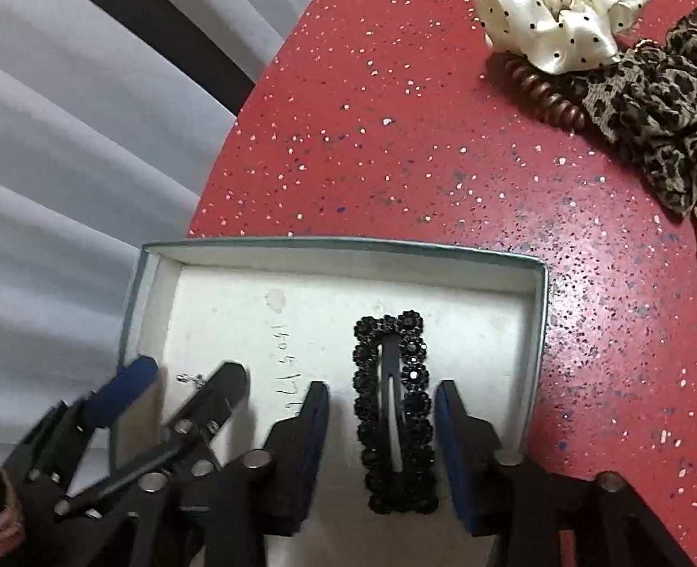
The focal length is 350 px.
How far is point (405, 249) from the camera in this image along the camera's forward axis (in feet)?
0.369

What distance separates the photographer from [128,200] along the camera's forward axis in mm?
314

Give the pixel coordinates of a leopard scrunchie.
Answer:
(671, 112)

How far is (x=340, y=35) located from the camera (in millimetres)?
220

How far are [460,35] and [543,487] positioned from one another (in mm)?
231

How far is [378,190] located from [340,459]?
0.401ft

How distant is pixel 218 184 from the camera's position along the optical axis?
0.221 m

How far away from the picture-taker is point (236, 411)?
0.528 ft

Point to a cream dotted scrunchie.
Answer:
(559, 20)

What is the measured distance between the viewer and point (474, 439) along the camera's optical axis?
78 millimetres

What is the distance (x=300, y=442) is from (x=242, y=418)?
87 mm

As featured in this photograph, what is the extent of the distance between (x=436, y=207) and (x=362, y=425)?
0.096 metres

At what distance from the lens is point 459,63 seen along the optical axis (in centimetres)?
16.5

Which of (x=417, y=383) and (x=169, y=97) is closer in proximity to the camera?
(x=417, y=383)

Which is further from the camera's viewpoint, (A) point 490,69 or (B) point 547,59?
(A) point 490,69

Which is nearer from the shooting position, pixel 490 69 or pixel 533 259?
pixel 533 259

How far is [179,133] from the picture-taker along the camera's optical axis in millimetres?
352

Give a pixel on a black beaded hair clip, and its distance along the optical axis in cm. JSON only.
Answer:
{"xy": [397, 411], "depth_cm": 11.8}

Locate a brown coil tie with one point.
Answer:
(548, 95)

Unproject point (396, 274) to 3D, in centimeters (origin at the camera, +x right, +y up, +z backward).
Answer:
(1.8, 0.3, -13.3)

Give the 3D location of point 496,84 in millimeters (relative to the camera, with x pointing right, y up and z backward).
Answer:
(75, 106, -151)
